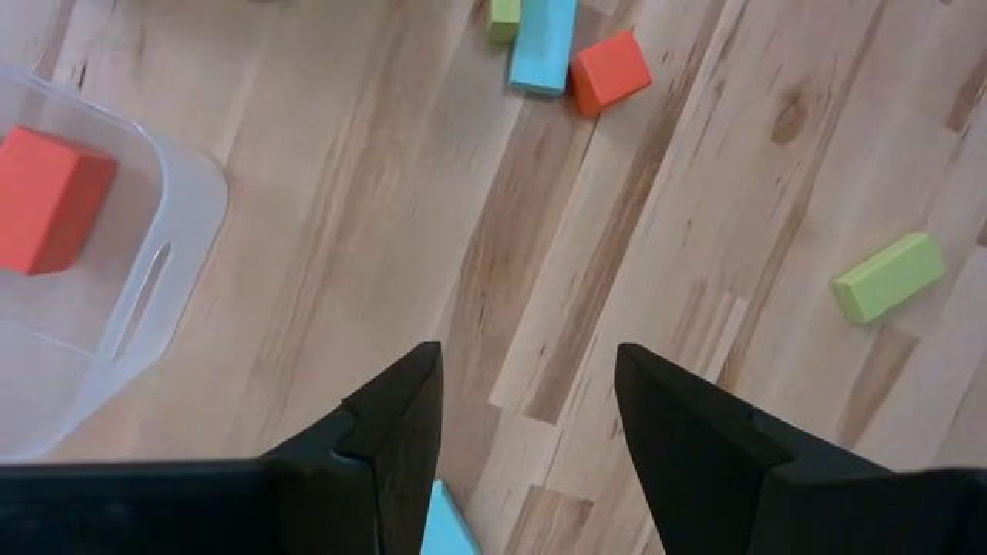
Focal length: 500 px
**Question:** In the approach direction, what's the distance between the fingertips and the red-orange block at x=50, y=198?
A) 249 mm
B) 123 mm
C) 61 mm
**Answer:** B

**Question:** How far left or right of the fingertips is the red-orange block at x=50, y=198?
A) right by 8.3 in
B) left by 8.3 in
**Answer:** B

